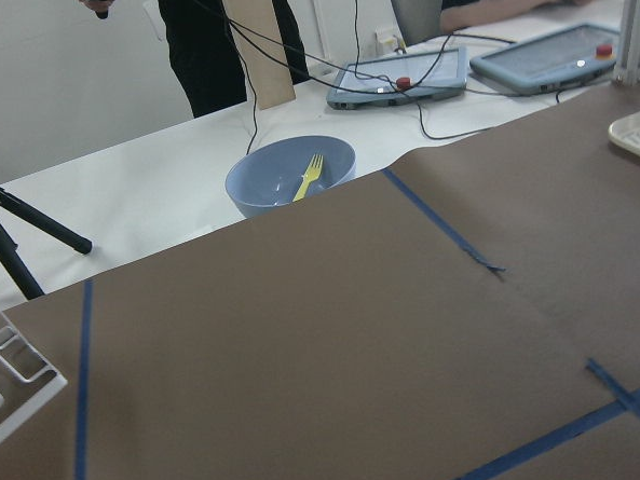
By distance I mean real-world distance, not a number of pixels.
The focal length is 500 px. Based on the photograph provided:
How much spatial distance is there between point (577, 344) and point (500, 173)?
0.847 feet

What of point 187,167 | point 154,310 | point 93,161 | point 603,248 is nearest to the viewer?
point 603,248

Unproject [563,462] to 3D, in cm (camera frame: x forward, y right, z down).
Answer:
(33.1, 16.0, 14.6)

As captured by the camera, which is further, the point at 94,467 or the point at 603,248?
the point at 603,248

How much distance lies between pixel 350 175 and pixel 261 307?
0.850 feet

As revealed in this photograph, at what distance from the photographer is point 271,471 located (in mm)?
368

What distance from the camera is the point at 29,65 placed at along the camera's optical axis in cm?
207.5

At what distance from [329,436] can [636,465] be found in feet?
0.666

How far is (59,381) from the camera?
474mm

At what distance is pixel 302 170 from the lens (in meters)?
0.801

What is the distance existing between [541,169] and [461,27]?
2.934 ft

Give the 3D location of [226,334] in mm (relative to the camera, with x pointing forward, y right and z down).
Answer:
(486, -91, 92)

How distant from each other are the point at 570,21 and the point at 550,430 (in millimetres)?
1151

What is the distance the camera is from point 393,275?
500 millimetres

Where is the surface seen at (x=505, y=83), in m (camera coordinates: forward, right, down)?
(0.983, 0.363, -0.306)

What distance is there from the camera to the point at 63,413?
450mm

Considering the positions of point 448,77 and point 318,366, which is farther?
point 448,77

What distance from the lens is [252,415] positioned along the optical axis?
408 mm

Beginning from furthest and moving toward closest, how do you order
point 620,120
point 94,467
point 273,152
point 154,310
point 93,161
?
point 93,161, point 273,152, point 620,120, point 154,310, point 94,467

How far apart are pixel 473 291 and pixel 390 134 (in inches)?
21.38

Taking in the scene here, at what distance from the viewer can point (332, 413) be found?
1.295 feet

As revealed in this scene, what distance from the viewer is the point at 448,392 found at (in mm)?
388
